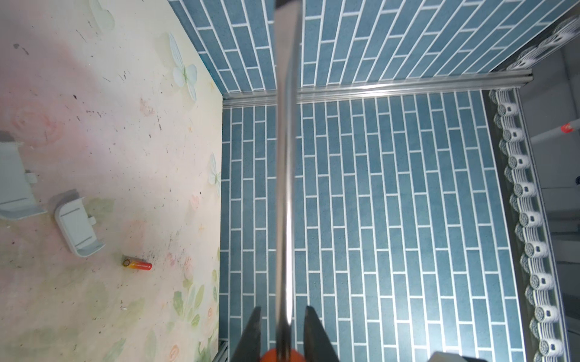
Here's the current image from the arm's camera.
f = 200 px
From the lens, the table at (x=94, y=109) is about 23.2 centimetres away.
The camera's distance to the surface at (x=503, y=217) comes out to 58.7 centimetres.
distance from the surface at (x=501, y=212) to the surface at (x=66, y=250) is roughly 93.5 centimetres
